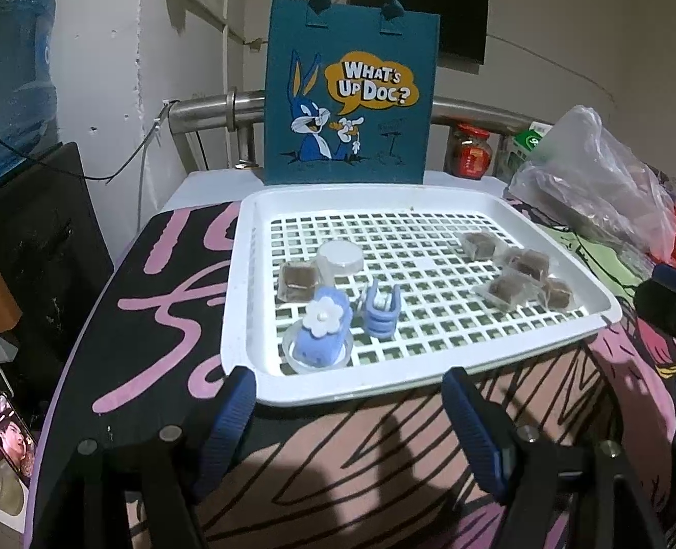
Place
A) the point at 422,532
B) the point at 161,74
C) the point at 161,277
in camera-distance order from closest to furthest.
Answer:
the point at 422,532 < the point at 161,277 < the point at 161,74

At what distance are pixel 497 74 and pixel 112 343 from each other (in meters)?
2.059

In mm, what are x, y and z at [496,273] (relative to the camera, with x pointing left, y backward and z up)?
(-146, -264, 2)

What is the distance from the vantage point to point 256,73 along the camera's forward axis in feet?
4.173

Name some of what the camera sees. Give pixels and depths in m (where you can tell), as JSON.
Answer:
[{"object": "red-lidded jar", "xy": [471, 149], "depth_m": 0.514}, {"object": "white slotted tray", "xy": [547, 335], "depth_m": 0.163}, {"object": "clear plastic bag", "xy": [593, 182]}, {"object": "blue flower clip", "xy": [322, 335], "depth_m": 0.162}, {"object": "teal cartoon tote bag", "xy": [353, 96], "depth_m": 0.416}, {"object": "steel rail", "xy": [215, 114], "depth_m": 0.453}]

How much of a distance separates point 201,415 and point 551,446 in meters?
0.099

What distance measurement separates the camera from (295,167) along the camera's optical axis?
454 mm

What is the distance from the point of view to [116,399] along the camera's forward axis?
15.1 centimetres

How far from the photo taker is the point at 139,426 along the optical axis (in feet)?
0.460

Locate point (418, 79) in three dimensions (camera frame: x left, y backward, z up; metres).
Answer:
(-0.121, -0.404, 0.302)

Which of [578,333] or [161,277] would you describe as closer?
[578,333]

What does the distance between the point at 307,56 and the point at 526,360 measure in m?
0.453

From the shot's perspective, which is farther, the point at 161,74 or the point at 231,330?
the point at 161,74

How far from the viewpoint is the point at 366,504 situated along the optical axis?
0.395ft

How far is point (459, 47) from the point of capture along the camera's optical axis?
1238 millimetres

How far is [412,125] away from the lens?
44.5 centimetres

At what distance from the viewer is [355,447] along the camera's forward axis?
147mm

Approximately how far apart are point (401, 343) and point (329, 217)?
18.2 cm
